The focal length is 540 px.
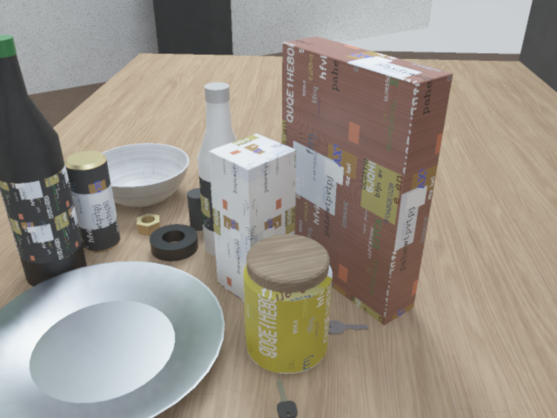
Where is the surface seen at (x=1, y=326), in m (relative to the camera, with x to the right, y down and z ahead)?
(-0.306, 0.129, 0.592)

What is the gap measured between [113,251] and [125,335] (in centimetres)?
18.1

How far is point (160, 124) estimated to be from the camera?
1.167 meters

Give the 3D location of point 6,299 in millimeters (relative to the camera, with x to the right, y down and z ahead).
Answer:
(-335, 111, 659)

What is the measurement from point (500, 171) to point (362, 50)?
1.690 ft

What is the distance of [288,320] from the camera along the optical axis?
1.683ft

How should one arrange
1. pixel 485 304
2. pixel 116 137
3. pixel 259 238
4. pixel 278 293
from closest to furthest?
1. pixel 278 293
2. pixel 259 238
3. pixel 485 304
4. pixel 116 137

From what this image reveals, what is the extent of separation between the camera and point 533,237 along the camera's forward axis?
30.80 inches

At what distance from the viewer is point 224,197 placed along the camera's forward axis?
603 millimetres

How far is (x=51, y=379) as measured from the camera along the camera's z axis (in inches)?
21.46

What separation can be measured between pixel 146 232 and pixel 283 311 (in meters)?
0.342

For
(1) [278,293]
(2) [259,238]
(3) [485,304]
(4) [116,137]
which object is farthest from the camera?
(4) [116,137]

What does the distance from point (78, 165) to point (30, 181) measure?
3.29 inches

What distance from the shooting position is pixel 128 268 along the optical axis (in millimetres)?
681

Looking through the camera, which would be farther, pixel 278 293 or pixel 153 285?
pixel 153 285

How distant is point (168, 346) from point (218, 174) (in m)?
0.196

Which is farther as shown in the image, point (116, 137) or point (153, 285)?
point (116, 137)

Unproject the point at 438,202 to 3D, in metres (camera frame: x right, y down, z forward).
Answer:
(0.260, -0.011, 0.871)

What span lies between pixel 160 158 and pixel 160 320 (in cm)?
37.8

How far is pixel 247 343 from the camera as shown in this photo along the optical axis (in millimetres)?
568

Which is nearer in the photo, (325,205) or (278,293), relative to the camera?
(278,293)

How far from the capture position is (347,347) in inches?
23.21

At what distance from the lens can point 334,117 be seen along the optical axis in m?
0.577
